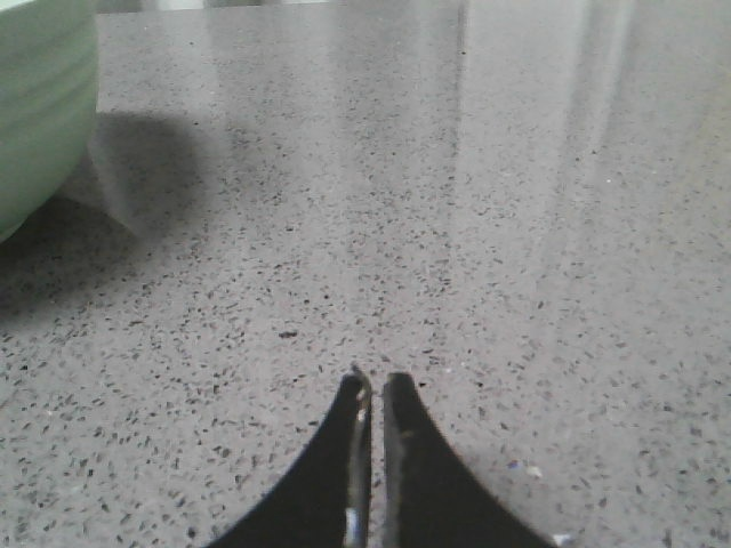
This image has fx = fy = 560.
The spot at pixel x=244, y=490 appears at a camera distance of 144mm.
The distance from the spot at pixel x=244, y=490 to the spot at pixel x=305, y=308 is 70mm.
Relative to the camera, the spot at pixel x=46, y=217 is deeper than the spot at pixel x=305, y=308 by 55mm.
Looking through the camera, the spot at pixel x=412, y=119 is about 335mm away.
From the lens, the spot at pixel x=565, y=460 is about 148mm away.
